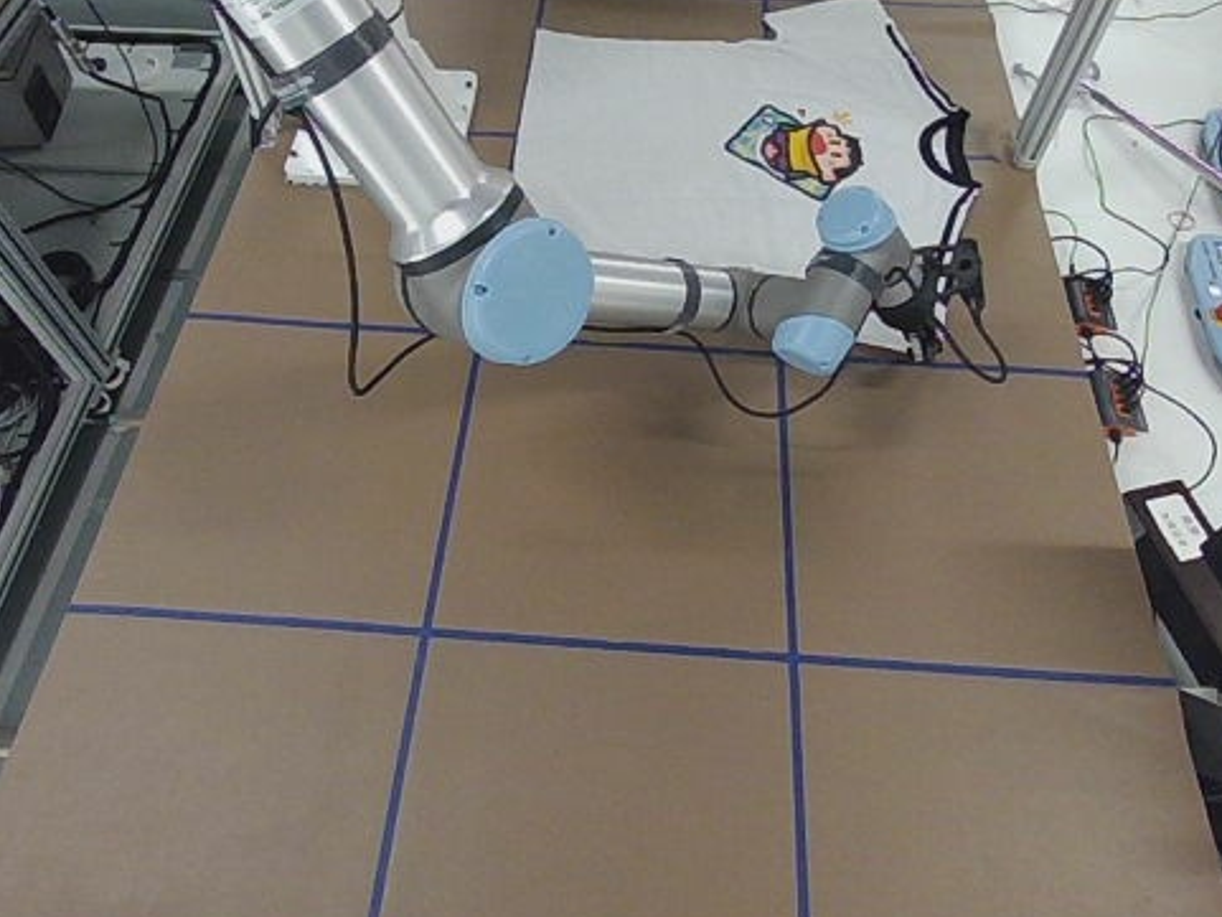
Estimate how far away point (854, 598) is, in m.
1.05
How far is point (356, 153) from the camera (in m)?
0.68
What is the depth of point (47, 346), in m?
1.98
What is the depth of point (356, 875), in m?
0.89
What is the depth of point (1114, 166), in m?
1.59
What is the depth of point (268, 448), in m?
1.16
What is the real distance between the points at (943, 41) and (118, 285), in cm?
189.4
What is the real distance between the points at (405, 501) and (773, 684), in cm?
46.8
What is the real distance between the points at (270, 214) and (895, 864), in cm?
115.1
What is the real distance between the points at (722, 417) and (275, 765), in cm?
63.4
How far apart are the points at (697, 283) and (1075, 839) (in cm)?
66.3
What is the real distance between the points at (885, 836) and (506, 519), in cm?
51.3
